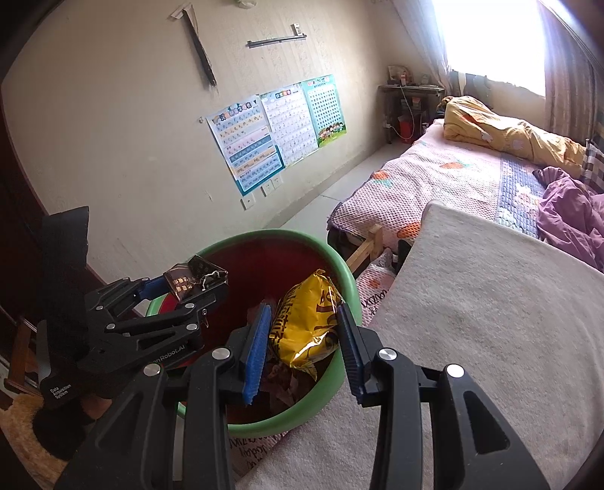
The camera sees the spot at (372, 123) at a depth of 6.8 ft.
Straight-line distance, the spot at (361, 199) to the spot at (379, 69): 6.9 ft.
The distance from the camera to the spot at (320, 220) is 5.5 ft.
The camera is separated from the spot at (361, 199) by 2.9 ft.
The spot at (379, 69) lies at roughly 6.0 ft from the camera.
